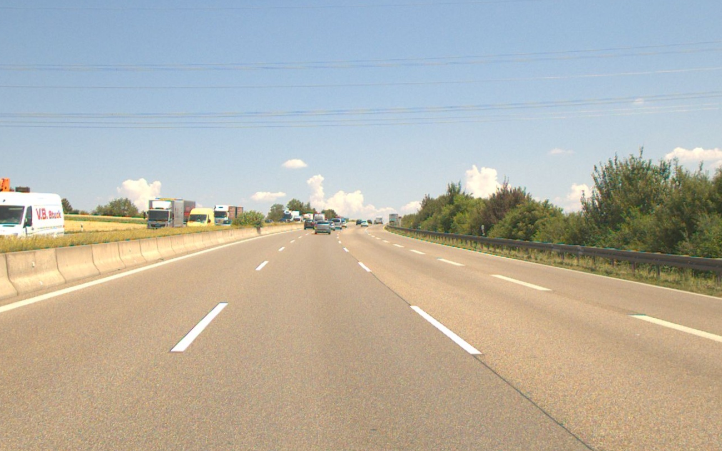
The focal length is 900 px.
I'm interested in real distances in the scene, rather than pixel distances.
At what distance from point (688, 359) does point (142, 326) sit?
7415 mm

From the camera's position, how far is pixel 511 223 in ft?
189

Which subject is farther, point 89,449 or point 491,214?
point 491,214

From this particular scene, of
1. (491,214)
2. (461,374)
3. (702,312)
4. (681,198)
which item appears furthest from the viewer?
(491,214)

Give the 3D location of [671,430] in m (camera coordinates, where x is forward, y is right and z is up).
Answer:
(7.05, 2.39, -1.51)

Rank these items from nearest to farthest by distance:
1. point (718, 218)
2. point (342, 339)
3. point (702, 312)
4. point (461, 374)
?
point (461, 374)
point (342, 339)
point (702, 312)
point (718, 218)

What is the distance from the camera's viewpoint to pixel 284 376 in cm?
897

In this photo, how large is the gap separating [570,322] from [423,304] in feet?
11.7

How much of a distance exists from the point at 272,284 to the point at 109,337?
413 inches

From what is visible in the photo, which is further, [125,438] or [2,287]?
[2,287]

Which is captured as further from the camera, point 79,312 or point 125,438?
point 79,312

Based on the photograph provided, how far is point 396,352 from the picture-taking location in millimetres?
10858

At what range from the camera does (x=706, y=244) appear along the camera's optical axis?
30.2 meters

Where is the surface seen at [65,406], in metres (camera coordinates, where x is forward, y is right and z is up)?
(7.35, -2.45, -1.43)

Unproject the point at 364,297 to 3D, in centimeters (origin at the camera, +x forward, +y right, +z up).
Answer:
(1870, 7, -143)

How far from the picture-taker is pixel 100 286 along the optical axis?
20.7m

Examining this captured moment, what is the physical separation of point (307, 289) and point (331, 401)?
42.3ft

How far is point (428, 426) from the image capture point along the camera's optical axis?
6927mm

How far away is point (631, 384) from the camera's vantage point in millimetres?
8993

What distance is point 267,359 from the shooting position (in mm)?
10056

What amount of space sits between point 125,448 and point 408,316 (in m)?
9.18

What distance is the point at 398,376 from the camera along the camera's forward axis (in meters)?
9.12

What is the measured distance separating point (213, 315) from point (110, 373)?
5683mm
